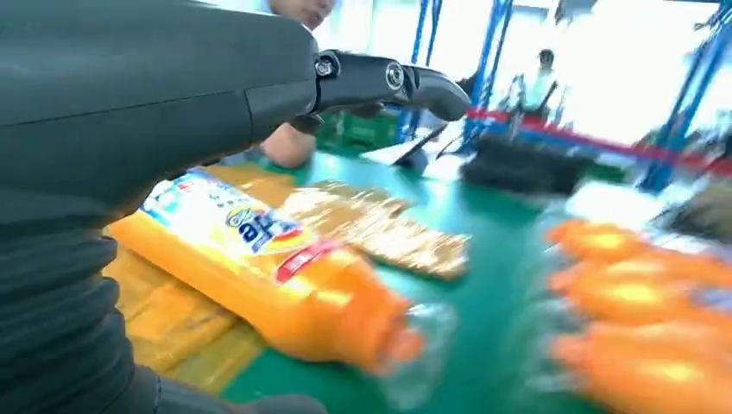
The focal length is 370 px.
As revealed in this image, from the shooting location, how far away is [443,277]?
399 mm
